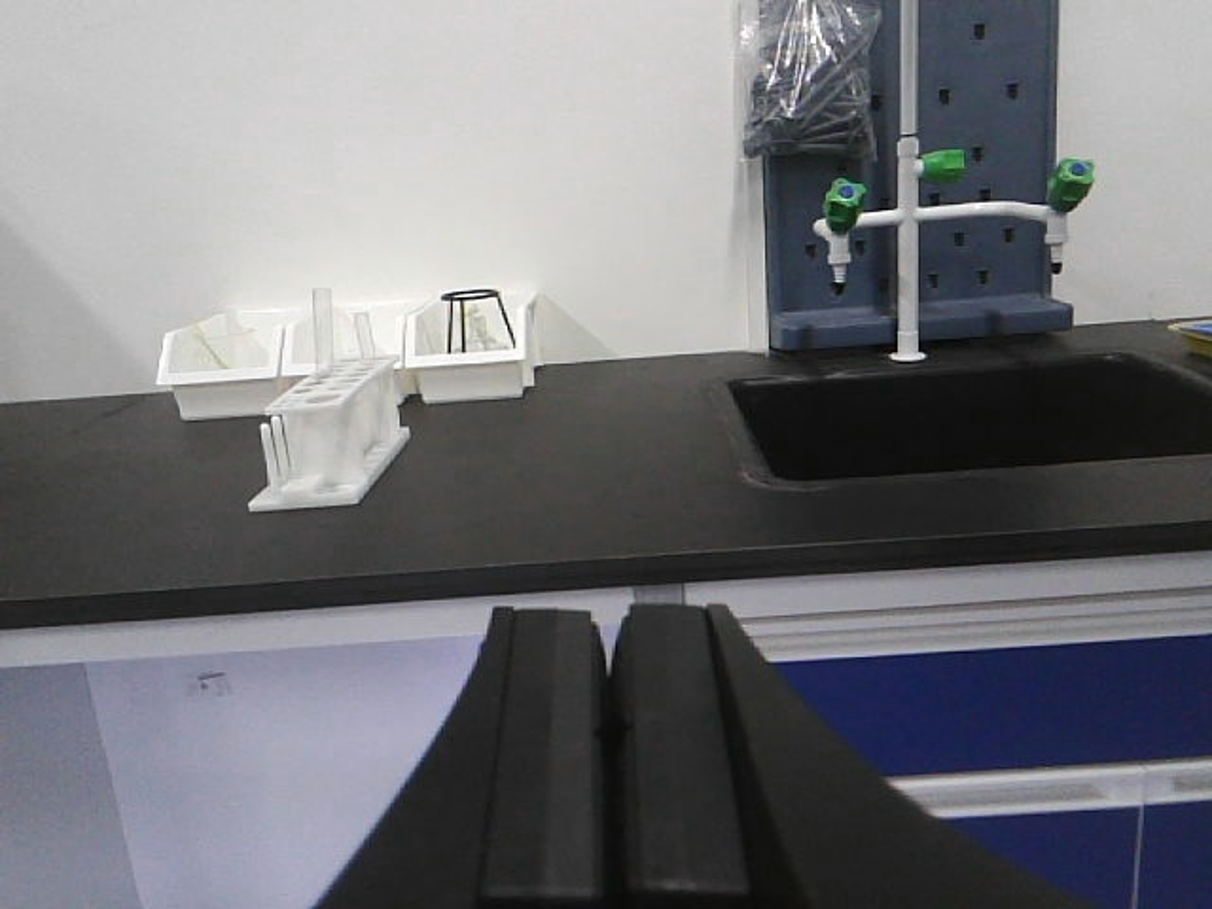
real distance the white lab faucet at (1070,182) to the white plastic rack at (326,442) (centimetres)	81
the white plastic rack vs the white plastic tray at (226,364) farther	white plastic tray
